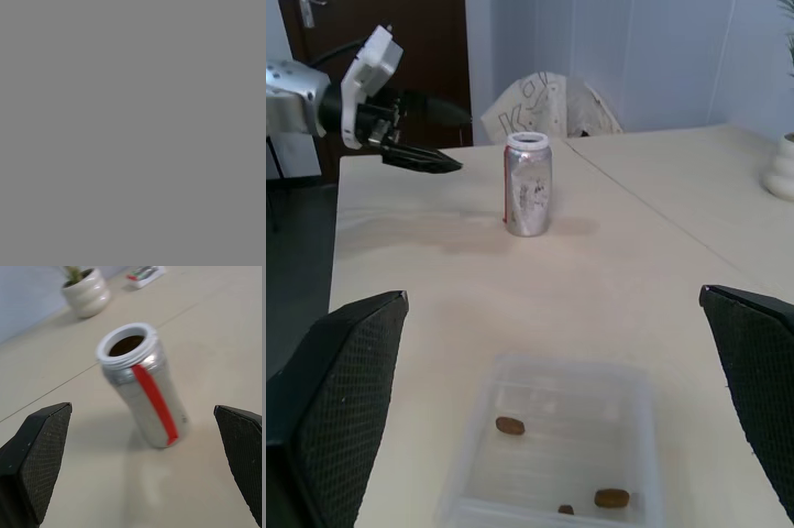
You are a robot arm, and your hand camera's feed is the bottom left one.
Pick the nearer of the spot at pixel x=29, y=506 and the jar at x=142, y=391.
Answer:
the spot at pixel x=29, y=506
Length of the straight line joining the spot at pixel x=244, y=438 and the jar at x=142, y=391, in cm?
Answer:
Estimated: 9.0 centimeters.
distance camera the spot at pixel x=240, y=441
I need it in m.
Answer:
Its depth is about 0.080 meters.
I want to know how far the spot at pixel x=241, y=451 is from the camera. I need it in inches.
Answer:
The camera is 3.1 inches from the spot at pixel x=241, y=451.
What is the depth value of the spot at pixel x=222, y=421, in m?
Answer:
About 0.098 meters from the camera.
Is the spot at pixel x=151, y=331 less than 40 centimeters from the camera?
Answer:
Yep
